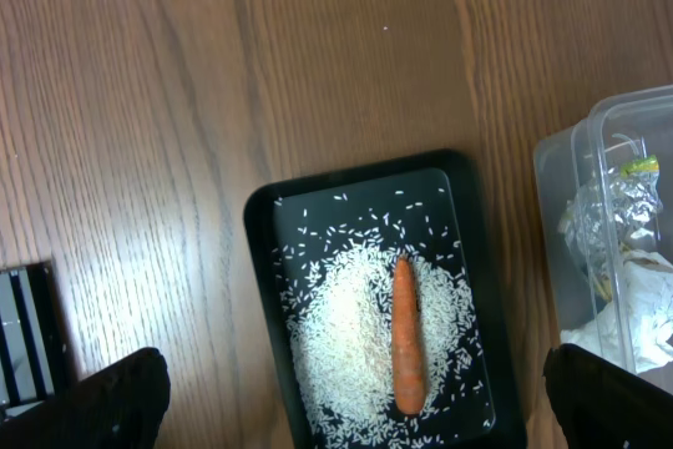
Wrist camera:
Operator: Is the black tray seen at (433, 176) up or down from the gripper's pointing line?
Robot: down
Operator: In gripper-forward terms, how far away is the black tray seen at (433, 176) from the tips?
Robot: 27.3 cm
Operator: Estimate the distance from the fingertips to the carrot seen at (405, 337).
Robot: 26.3 cm
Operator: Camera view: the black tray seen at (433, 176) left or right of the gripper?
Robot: right
